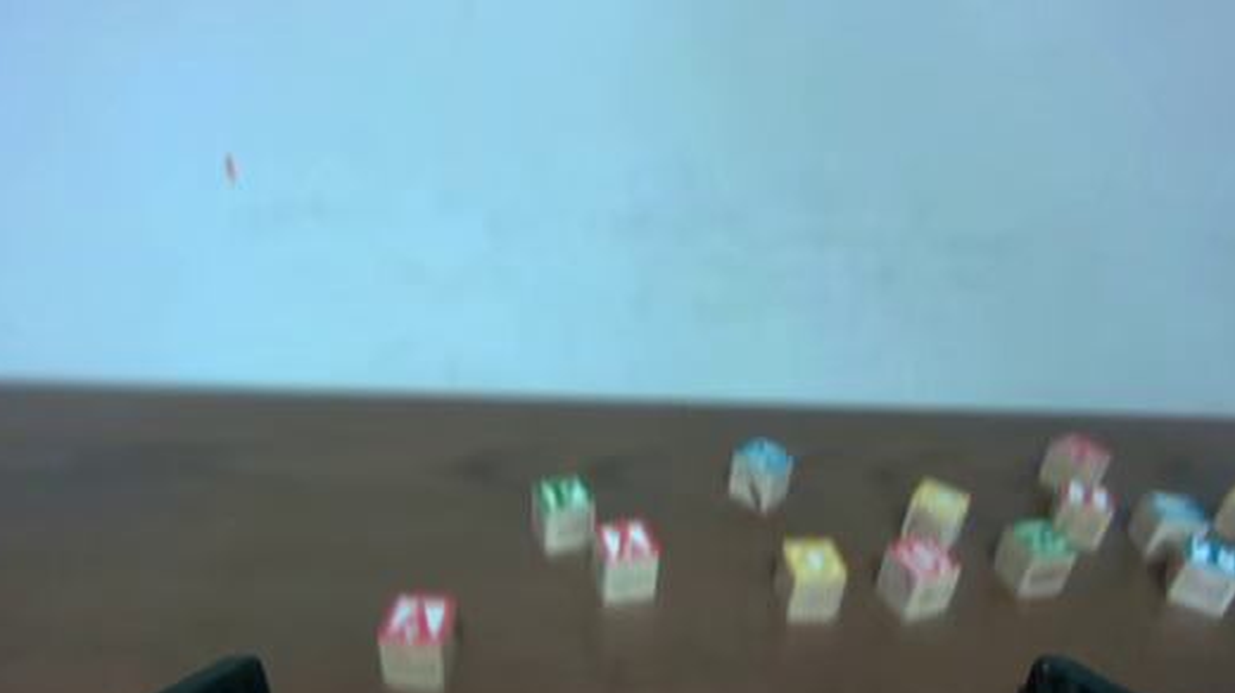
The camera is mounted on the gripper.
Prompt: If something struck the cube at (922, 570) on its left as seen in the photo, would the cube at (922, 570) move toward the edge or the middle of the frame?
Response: The edge

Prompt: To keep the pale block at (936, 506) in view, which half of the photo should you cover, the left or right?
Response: Left

